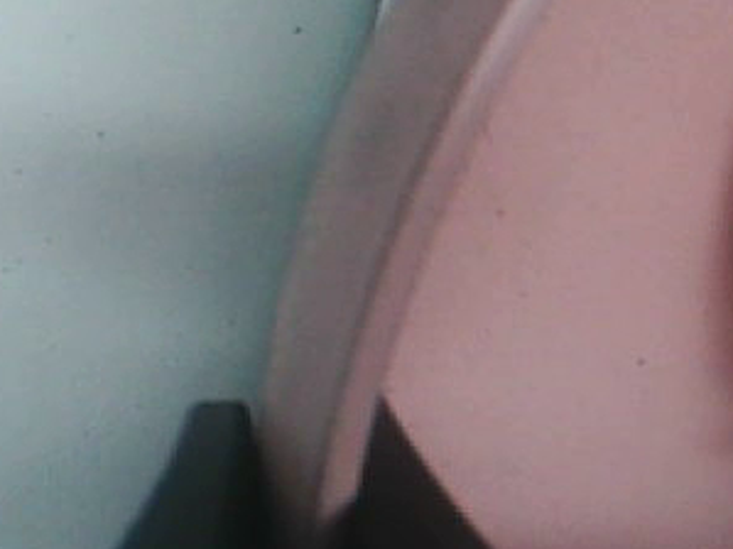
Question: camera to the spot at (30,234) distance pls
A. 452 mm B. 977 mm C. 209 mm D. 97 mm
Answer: C

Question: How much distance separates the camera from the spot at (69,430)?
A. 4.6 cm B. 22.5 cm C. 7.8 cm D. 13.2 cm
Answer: B

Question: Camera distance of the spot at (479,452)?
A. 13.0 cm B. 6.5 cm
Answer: A

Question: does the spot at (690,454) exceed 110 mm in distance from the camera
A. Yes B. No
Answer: A

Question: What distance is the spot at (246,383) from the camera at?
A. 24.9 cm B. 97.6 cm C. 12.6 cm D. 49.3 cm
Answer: A

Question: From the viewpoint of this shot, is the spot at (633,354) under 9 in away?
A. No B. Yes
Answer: B

